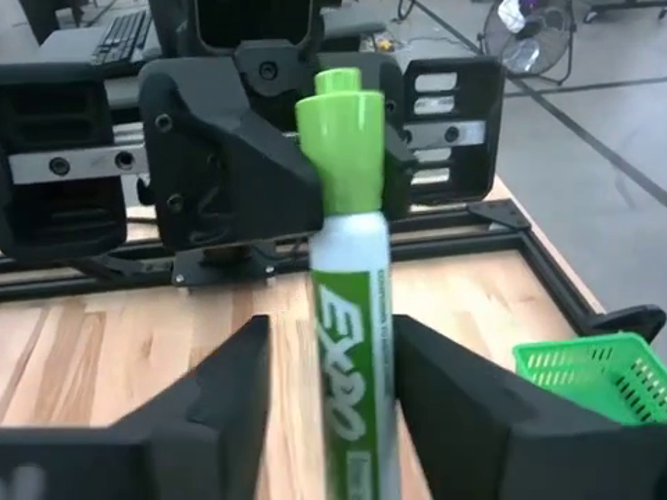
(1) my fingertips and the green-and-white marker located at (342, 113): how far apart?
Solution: About 2.0 inches.
